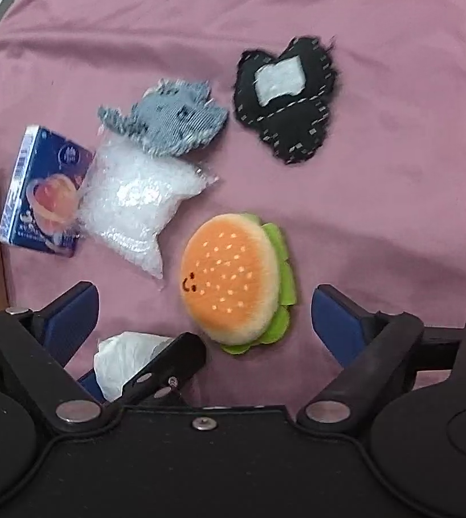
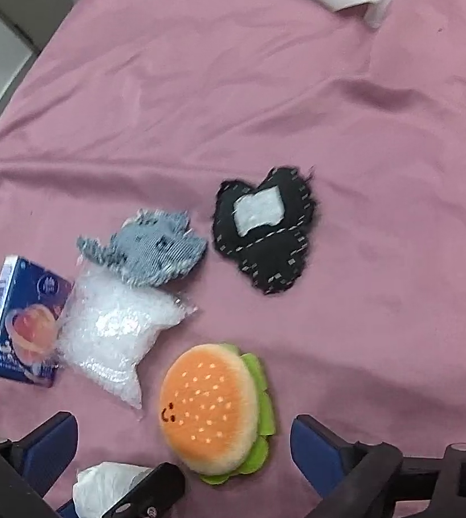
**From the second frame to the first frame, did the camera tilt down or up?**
down

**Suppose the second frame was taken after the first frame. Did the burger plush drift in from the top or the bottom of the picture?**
the top

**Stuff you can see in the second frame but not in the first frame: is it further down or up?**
up

